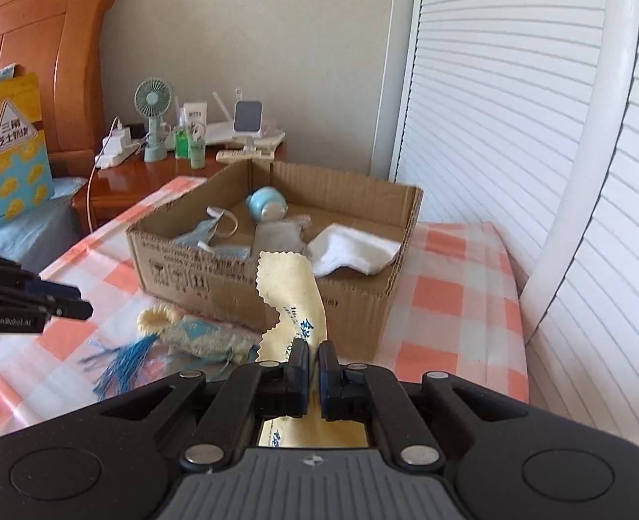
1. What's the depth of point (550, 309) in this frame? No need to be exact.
About 0.35 meters from the camera.
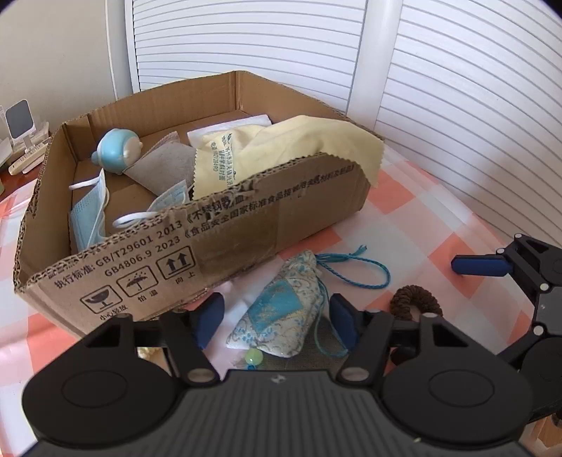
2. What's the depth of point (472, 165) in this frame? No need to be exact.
About 0.31 meters from the camera.
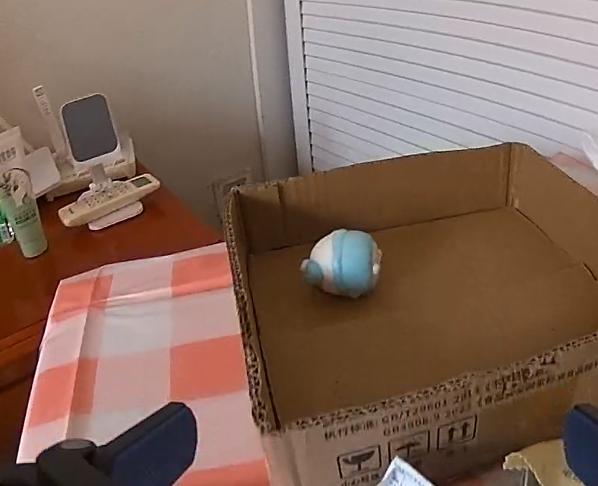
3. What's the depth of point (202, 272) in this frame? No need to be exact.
About 0.46 meters from the camera.
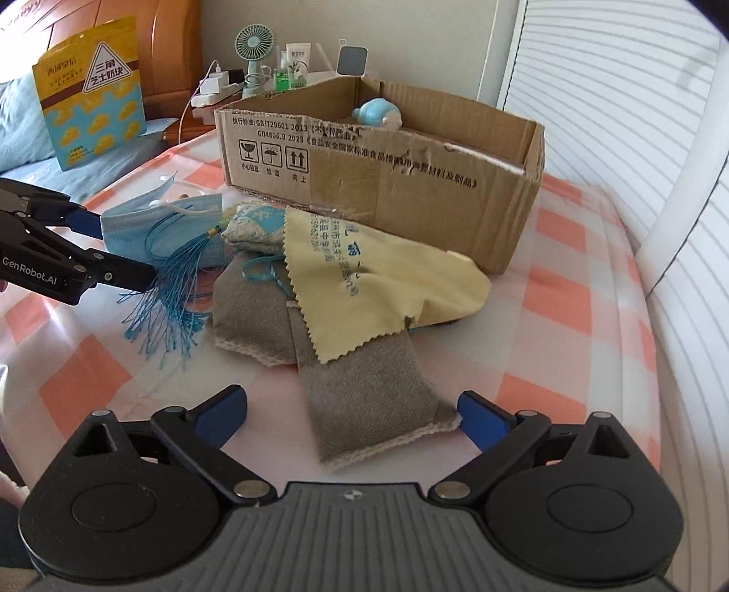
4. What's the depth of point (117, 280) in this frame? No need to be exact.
About 0.16 meters from the camera.
